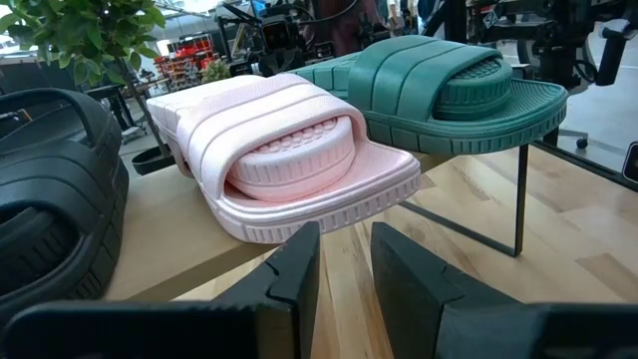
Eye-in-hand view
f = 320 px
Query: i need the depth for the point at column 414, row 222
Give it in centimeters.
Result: 40.3 centimeters
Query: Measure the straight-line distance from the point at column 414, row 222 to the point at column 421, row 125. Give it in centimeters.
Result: 22.0 centimeters
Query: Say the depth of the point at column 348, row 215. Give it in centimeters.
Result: 14.1 centimeters
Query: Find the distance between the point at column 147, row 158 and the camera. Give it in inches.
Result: 24.8 inches
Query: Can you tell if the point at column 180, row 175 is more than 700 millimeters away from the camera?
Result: nope
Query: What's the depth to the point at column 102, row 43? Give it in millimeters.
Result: 459 millimeters
